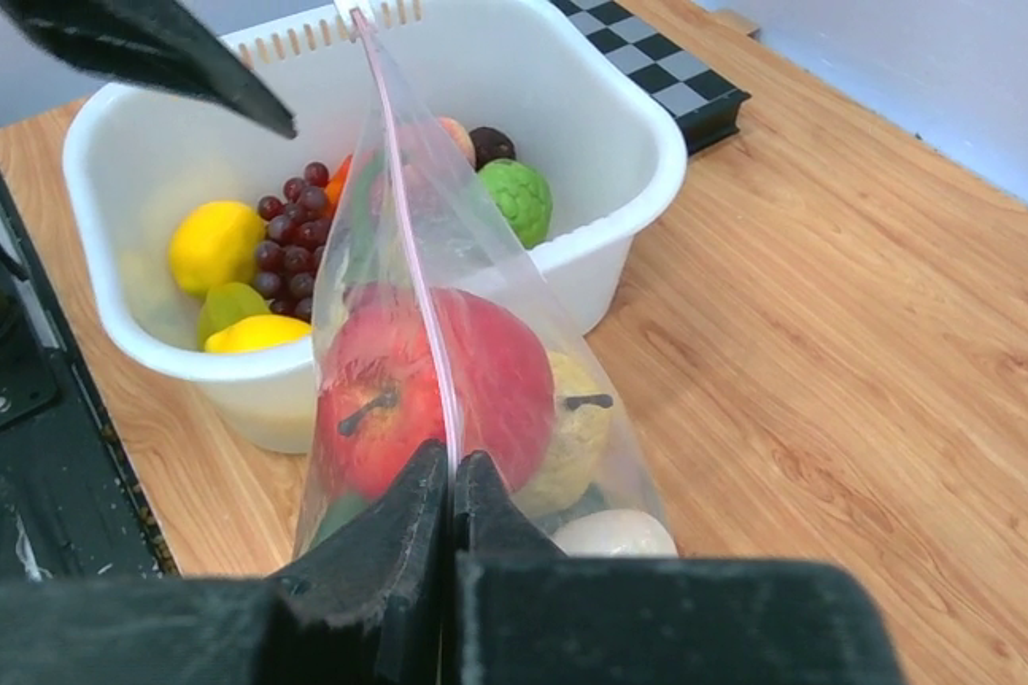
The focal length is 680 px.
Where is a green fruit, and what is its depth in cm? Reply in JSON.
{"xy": [234, 301], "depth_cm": 46.2}
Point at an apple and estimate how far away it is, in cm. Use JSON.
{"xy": [378, 401], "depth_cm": 19.9}
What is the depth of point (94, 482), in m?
0.452
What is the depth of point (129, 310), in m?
0.353
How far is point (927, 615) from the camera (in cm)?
39.3
